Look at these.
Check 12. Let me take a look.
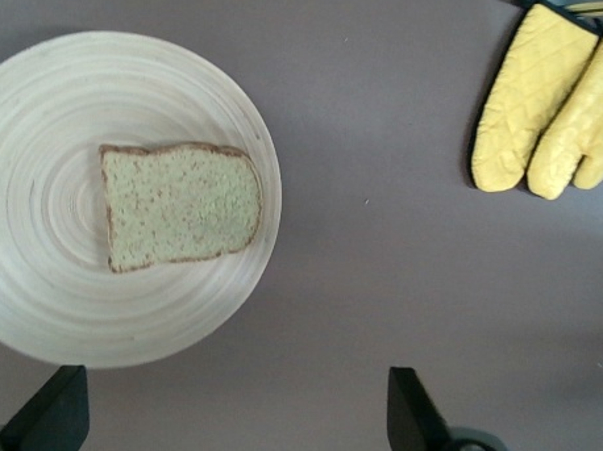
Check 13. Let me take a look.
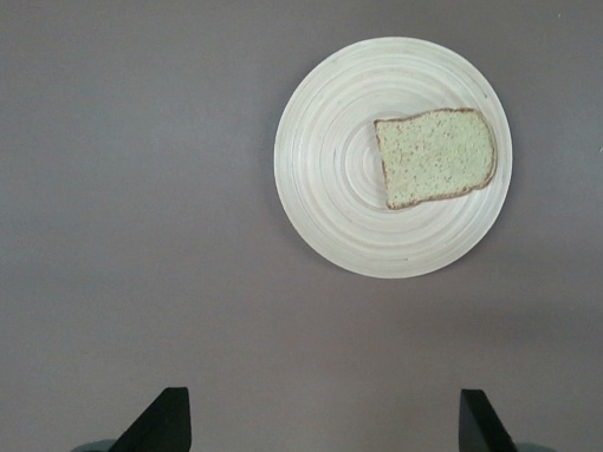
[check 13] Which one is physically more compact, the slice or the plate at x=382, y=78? the slice
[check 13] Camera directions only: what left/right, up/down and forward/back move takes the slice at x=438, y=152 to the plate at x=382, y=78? 70 mm left; 97 mm up; 5 mm forward
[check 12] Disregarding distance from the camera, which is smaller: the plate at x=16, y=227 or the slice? the slice
